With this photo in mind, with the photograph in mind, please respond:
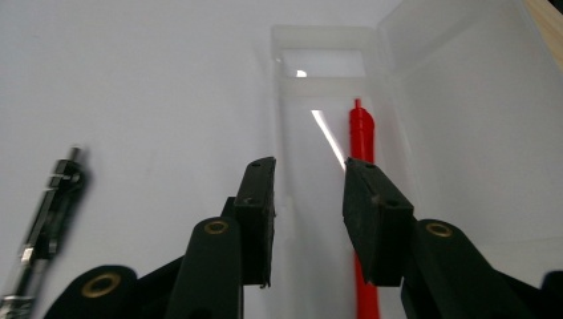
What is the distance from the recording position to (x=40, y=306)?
0.138 metres

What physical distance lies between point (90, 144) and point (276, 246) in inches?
4.92

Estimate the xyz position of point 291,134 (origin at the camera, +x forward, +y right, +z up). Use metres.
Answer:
(0.185, 0.007, 0.016)

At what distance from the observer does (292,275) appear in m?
0.154

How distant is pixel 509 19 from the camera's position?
0.137 m

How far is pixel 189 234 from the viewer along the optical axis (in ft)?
0.515

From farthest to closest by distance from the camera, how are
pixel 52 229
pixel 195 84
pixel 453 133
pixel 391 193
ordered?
1. pixel 195 84
2. pixel 453 133
3. pixel 52 229
4. pixel 391 193

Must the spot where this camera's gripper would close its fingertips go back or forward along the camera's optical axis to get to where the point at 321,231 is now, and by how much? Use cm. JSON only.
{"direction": "forward", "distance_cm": 5.1}

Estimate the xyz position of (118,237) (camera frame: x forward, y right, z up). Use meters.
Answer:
(0.153, -0.086, -0.042)

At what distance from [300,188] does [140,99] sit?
4.60 inches

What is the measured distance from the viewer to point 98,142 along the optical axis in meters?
0.171

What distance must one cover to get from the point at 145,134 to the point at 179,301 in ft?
0.486

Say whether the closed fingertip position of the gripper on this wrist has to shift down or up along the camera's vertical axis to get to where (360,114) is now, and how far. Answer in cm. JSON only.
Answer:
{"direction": "up", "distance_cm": 3.5}

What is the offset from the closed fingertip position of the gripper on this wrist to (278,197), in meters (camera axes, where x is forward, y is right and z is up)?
(0.056, -0.010, -0.016)

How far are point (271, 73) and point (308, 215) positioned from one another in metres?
0.101

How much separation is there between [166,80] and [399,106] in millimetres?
153

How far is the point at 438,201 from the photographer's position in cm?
17.7

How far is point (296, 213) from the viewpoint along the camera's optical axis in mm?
166

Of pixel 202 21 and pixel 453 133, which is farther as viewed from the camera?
pixel 202 21

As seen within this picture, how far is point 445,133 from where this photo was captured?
173 millimetres

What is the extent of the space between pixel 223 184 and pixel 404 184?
110mm

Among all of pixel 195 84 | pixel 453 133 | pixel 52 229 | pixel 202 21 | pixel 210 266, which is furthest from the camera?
pixel 202 21

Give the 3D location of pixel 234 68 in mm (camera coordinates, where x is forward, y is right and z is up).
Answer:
(200, -32, 63)

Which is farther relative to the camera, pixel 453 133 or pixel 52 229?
pixel 453 133

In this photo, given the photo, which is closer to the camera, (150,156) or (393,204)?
(393,204)

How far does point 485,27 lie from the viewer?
0.468 feet

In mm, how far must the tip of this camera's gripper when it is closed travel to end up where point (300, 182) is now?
61
